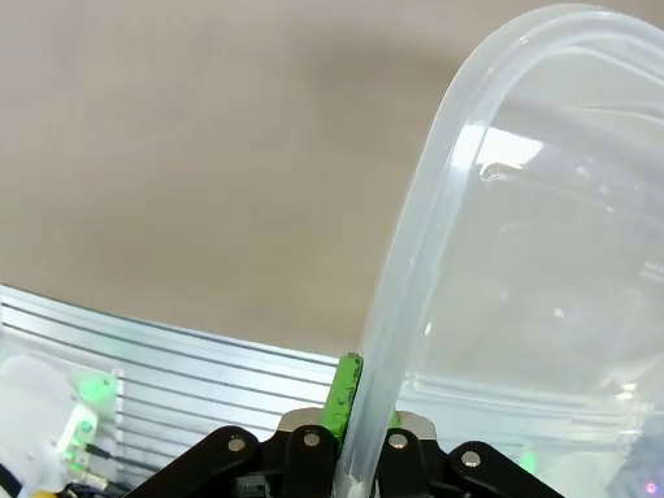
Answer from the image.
Prompt: How far from the camera would you say the ribbed metal rail at pixel x=178, y=363 is?
Response: 54.4 cm

Prompt: Compute the depth of pixel x=121, y=196 in camera coordinates.
Response: 32.5 cm

Prompt: How far from pixel x=244, y=105 is the ribbed metal rail at pixel x=178, y=363?
Response: 35.7 cm

Prompt: What's the distance from my viewpoint to pixel x=176, y=249?
Response: 34.2 cm

Prompt: what is distance between pixel x=312, y=11 and pixel x=46, y=46
Response: 19.6 cm

Prompt: Estimate the distance that separates pixel x=121, y=196 and pixel x=176, y=249.
Response: 5.7 cm

Prompt: I want to know how far pixel x=463, y=3 is from the camera.
Response: 29.1 cm

Prompt: Distance between pixel x=280, y=16 and pixel x=463, y=3 please
Response: 12.7 cm

